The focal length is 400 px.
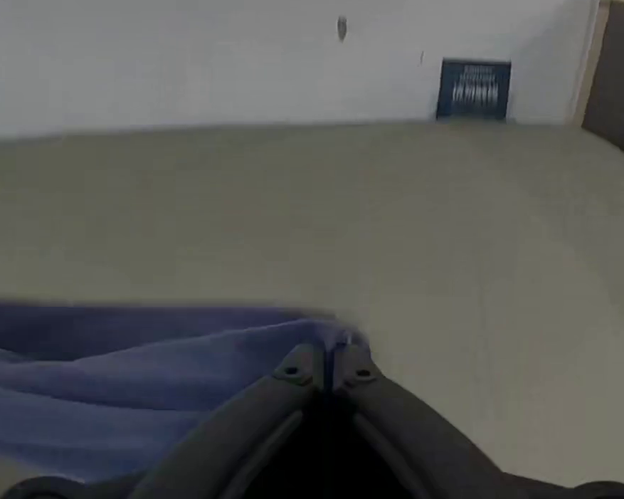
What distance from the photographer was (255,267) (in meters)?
0.45

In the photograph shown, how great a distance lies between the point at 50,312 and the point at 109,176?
309 mm

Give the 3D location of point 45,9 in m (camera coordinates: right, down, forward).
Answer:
(-0.555, -0.449, 0.601)

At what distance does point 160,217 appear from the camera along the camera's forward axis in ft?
1.71

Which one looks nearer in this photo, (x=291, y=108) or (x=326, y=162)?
(x=326, y=162)

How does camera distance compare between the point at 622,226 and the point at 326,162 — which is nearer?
the point at 622,226

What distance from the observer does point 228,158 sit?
651 mm

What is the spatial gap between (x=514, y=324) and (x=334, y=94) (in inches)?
23.36

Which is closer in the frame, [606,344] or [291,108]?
[606,344]

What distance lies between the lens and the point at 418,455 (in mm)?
68

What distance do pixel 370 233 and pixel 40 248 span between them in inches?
16.83

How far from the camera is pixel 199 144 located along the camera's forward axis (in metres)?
0.69

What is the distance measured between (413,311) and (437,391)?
9.4 centimetres

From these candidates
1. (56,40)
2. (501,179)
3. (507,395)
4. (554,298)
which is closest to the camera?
(507,395)

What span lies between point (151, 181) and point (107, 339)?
0.30m

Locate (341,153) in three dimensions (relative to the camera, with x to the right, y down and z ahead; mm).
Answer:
(49, -161, 664)

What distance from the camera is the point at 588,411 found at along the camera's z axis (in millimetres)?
289

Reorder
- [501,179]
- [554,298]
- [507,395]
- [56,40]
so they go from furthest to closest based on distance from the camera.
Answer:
[56,40]
[501,179]
[554,298]
[507,395]

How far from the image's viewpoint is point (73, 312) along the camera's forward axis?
372mm

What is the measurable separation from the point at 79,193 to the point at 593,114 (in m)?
1.01

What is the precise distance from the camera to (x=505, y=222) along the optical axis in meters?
0.50

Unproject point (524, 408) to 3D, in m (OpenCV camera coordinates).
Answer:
(0.177, 0.145, 0.305)

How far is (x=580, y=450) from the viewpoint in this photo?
266 millimetres
